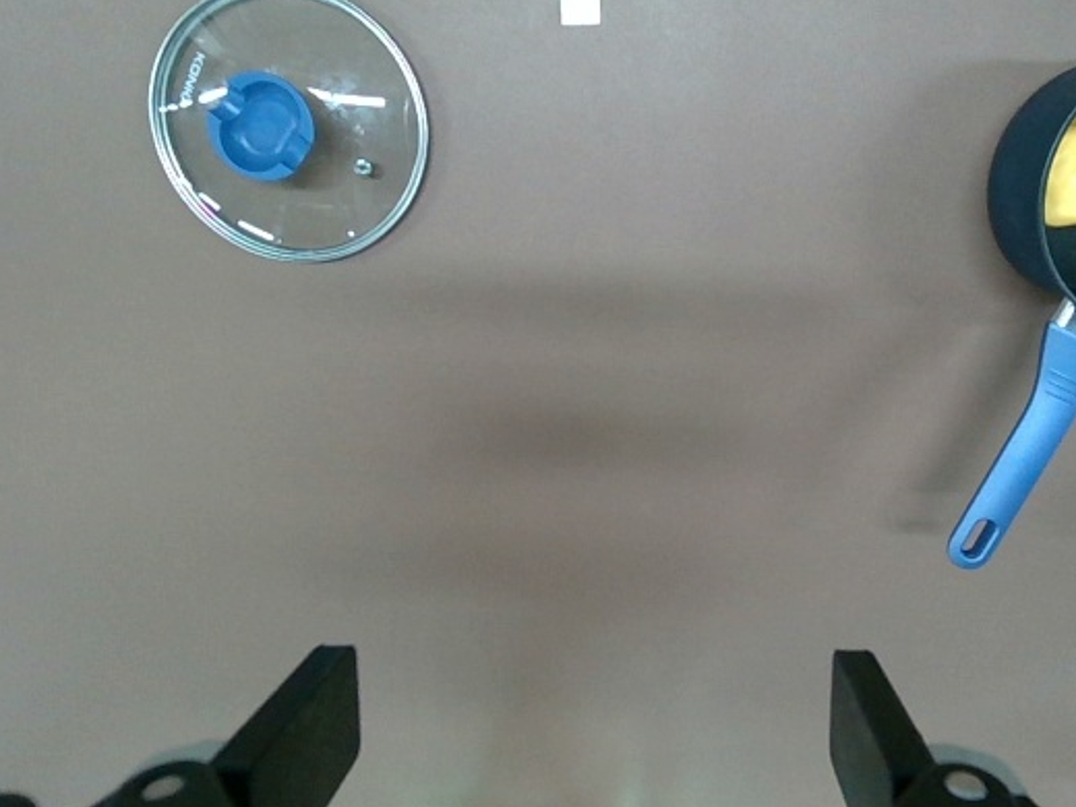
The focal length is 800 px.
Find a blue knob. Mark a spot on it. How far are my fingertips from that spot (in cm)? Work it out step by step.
Where the fingertips would meet: pixel (599, 664), depth ≈ 16.4 cm
Blue knob: pixel (259, 125), depth ≈ 46.5 cm
Ahead = object depth − fingertip depth = 46.5 − 16.4 = 30.1 cm
Right of the fingertips ≈ -21.7 cm
Down from the fingertips ≈ -20.0 cm
Total distance = √(ahead² + right² + down²) = √(30.1² + (-21.7)² + (-20.0)²) = 42.2 cm
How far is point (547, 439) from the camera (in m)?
0.576
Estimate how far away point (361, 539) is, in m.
0.594
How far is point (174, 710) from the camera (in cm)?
63.2
